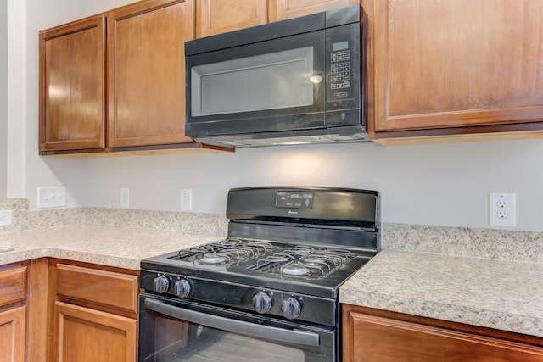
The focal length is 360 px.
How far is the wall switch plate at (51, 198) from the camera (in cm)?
214.8
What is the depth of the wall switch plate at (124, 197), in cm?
220.1
